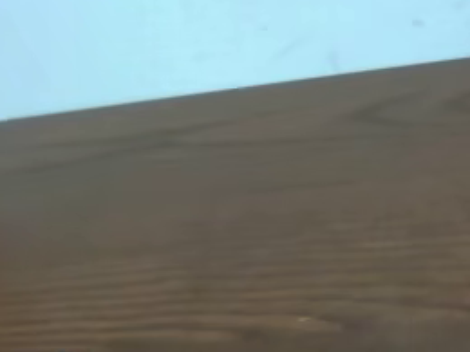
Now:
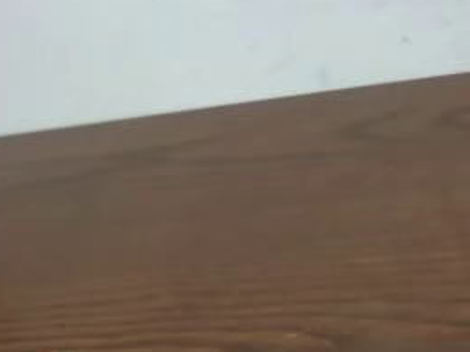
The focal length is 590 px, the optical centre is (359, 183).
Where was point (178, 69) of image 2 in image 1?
[186, 52]
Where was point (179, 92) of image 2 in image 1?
[188, 76]
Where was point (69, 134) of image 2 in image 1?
[78, 118]
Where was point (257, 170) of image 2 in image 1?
[266, 154]
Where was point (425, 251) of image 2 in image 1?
[436, 236]
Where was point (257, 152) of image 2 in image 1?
[266, 136]
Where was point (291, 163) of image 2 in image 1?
[301, 147]
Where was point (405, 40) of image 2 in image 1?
[416, 23]
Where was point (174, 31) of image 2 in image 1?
[182, 14]
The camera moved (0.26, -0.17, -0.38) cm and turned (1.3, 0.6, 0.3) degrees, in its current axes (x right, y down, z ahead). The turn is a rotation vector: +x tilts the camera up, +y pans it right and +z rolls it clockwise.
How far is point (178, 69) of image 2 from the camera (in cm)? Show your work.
Same point in image 1: (186, 52)
Lens distortion: small
Without the rotation = (186, 52) rotated by (-1.3, -0.6, -0.3) degrees = (179, 67)
Disparity in y = 67 - 69 = -2 px, too small to triangulate
Depth ≈ 59.1 cm
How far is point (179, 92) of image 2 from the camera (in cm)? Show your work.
Same point in image 1: (188, 76)
Lens distortion: small
Without the rotation = (188, 76) rotated by (-1.3, -0.6, -0.3) degrees = (181, 90)
Disparity in x = 181 - 179 = 2 px, too small to triangulate
Depth ≈ 60.5 cm
